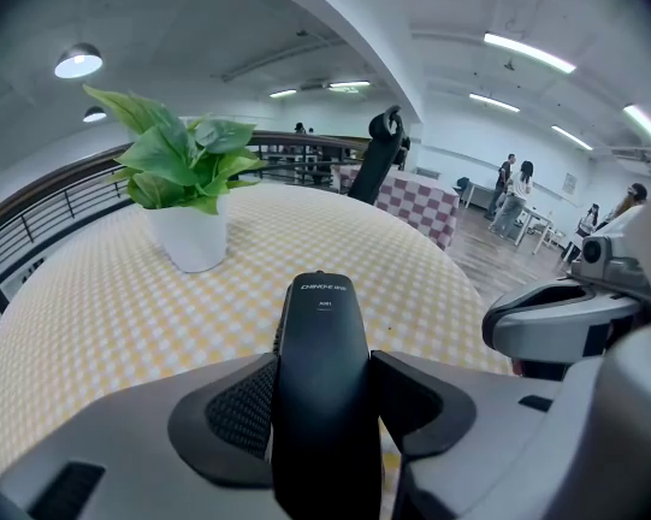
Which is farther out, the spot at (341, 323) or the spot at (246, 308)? The spot at (246, 308).
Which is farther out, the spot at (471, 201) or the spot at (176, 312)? The spot at (471, 201).
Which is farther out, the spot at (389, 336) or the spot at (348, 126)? The spot at (348, 126).
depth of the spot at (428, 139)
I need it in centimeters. 435.7 centimeters.
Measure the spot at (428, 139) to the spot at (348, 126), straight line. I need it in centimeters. 247.4 centimeters.
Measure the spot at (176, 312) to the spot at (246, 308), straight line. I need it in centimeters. 8.0 centimeters.
